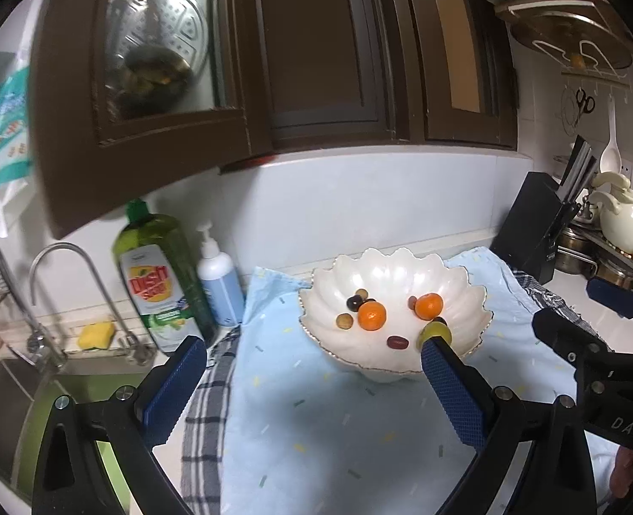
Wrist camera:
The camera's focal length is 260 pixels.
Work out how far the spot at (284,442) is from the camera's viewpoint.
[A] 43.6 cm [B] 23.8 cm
[B] 23.8 cm
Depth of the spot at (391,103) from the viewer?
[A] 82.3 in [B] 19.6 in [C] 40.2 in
[B] 19.6 in
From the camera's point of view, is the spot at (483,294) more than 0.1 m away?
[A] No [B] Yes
[B] Yes
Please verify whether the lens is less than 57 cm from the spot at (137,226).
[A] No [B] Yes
[B] Yes
